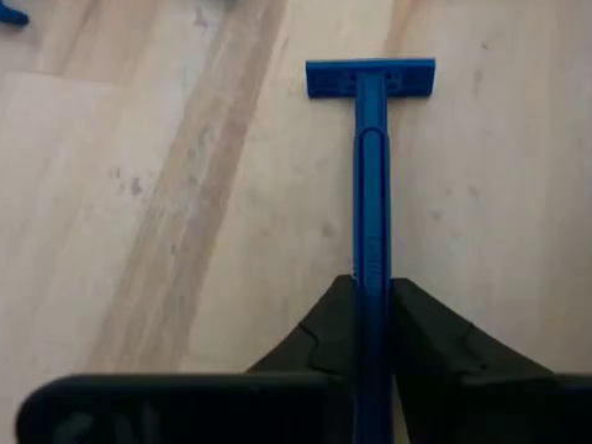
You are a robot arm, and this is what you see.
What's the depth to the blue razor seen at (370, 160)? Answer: About 111 millimeters
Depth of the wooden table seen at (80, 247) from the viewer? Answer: About 126 millimeters
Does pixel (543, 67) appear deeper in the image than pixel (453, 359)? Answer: Yes
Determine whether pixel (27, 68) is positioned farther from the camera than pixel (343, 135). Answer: Yes
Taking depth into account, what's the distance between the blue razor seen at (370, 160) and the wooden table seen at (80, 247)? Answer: About 90 millimeters
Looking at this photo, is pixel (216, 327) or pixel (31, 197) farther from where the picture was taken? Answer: Pixel (31, 197)
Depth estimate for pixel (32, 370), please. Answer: About 116 millimeters
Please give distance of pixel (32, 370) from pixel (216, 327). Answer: About 52 millimeters
